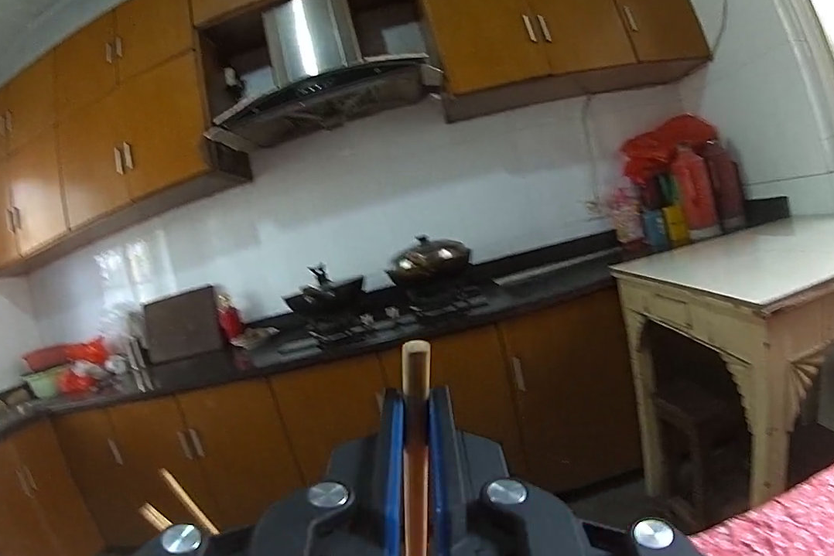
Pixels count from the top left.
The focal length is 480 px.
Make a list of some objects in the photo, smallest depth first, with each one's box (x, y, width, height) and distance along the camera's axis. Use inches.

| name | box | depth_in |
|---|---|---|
| wooden stool | [653, 377, 94, 153] | 38.1 |
| red fire extinguisher | [671, 145, 51, 95] | 60.0 |
| metal wok with lid | [387, 235, 84, 52] | 63.8 |
| gas stove | [278, 283, 211, 71] | 66.0 |
| red plastic bag | [619, 114, 100, 69] | 68.1 |
| red plastic bag | [57, 368, 41, 27] | 71.1 |
| red plastic bag | [64, 336, 45, 31] | 77.8 |

